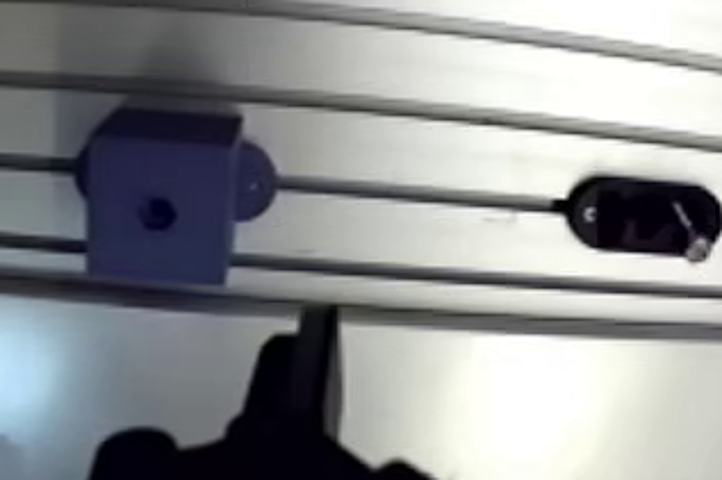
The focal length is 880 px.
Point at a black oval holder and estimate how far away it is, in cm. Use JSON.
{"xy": [591, 212], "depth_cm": 51.9}
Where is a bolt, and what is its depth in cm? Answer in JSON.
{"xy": [698, 249], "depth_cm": 51.5}
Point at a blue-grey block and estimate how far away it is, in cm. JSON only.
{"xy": [158, 196], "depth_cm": 43.0}
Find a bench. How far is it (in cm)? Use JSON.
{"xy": [420, 60], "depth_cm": 49.1}
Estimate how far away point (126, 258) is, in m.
0.437
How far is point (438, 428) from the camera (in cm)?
56.0
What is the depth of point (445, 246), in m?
0.529
